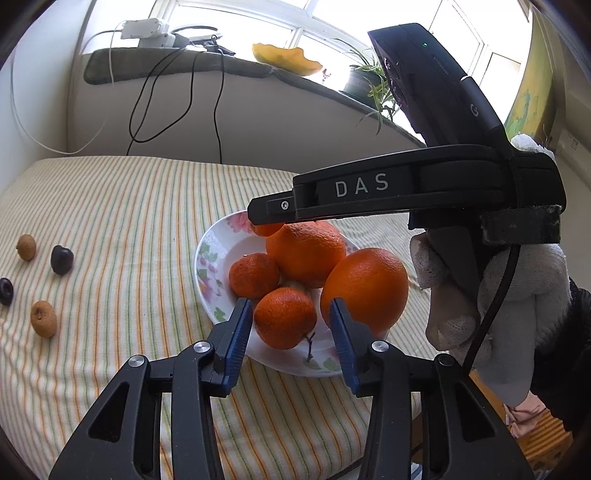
The stemmed mandarin at (284, 323) sits 12.4 cm from the camera.
The range from the camera to point (331, 234) is 18.7 cm.
From the viewpoint of this photo, the white floral plate at (212, 266) is 16.7 cm away.
Looking through the camera, point (312, 275) is about 17.8 cm away.
Comparing how far point (190, 360) and point (341, 419) are from the camera, the nearer is point (190, 360).
When point (164, 325) and point (335, 195) are compared by distance to the camera, the closer is point (335, 195).
The range from the camera to point (283, 365) is 12.1 cm.
